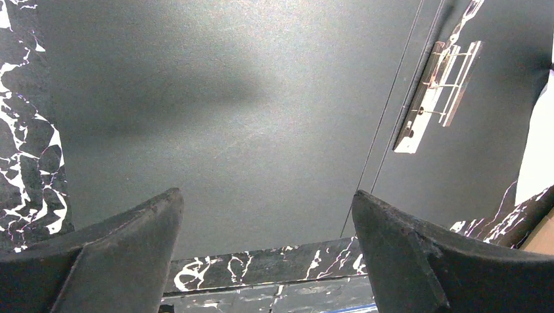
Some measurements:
> What's the z-distance of point (331, 126) from the camera (cm)? Answer in JSON.
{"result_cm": 23.2}
> Judge whether point (328, 291) lies more than 60 centimetres away from the camera. Answer in JSON.
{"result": false}
> What's nearer the camera in this picture, point (348, 156) or point (266, 87)? Answer in JSON.
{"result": "point (266, 87)"}
> What's the 3D distance point (66, 191) to point (348, 156) (cm)? Answer in JSON.
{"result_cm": 21.6}
> Could you tell me how far apart point (99, 20) and point (328, 291) really are (cm)? Answer in JSON.
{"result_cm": 35.6}
